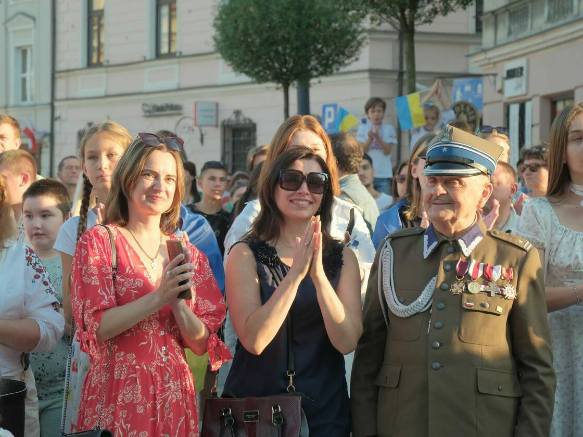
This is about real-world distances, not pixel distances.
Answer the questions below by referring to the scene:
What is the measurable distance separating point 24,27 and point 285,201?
2997 cm

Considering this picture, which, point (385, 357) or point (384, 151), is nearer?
point (385, 357)

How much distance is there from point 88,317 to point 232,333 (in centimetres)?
215

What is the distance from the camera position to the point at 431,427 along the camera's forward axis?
3.33 metres

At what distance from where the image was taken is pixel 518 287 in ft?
11.2

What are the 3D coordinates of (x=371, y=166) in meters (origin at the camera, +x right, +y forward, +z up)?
(0.80, 8.73, 0.52)

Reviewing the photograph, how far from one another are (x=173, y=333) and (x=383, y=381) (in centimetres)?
91

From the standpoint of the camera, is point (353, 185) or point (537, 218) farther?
point (353, 185)

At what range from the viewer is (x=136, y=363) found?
3594 millimetres

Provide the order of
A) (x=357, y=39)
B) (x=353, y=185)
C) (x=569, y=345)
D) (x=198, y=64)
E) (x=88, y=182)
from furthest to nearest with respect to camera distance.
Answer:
(x=198, y=64) > (x=357, y=39) > (x=353, y=185) > (x=88, y=182) > (x=569, y=345)

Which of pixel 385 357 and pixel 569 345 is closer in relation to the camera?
pixel 385 357

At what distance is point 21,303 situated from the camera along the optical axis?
160 inches

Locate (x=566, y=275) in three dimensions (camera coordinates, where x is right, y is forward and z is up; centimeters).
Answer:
(131, 416, -27)

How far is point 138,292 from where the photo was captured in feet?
11.9

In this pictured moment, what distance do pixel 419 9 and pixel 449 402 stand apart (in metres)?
15.6

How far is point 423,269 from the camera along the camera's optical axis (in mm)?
3554

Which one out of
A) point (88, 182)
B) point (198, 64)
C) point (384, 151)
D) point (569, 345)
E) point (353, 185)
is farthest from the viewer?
point (198, 64)

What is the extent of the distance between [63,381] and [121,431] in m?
1.20

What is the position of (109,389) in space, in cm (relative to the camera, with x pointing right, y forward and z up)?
(-74, 359, -70)

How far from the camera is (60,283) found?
4908 millimetres

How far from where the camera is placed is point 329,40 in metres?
17.5

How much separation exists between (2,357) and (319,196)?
5.30 feet

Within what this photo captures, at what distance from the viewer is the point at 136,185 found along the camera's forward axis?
149 inches
